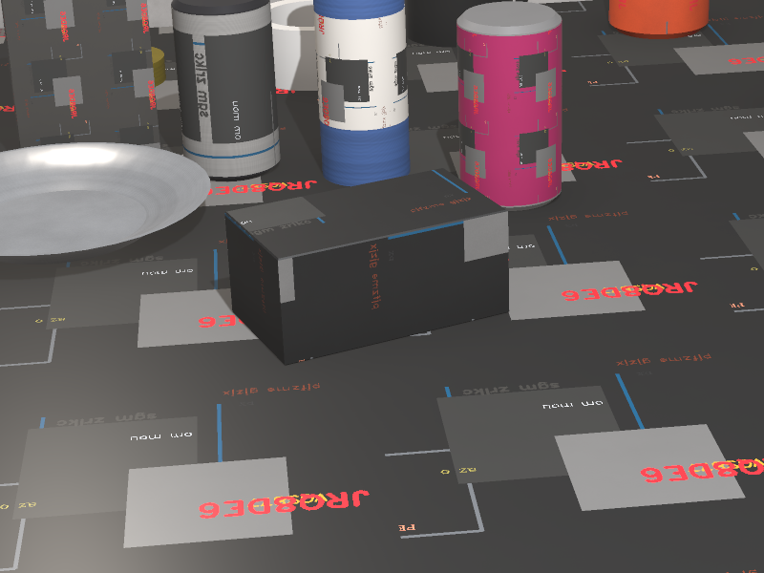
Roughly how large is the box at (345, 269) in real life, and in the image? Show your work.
Actual size ≈ 15.9 cm
Edge pixels: (231, 293), (507, 237)
Size in pixels = √((507 - 231)² + (293 - 237)²) = 282 px
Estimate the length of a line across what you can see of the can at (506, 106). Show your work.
Actual size ≈ 6.5 cm
Edge pixels: (458, 106), (561, 106)
Size in pixels = 561 - 458 = 103 px
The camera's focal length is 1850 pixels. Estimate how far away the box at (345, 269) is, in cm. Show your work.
Distance from the camera = focal length × actual size / size in pixels = 1850 × 15.9 / 282 = 104.3 cm
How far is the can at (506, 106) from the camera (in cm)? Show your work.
Distance from the camera = focal length × actual size / size in pixels = 1850 × 6.5 / 103 = 116.7 cm
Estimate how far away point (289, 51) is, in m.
1.422
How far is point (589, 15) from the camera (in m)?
1.594
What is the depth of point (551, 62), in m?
1.155
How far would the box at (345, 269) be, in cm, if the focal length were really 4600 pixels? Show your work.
Distance from the camera = focal length × actual size / size in pixels = 4600 × 15.9 / 282 = 259.4 cm
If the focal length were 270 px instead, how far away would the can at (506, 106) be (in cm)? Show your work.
Distance from the camera = focal length × actual size / size in pixels = 270 × 6.5 / 103 = 17.0 cm
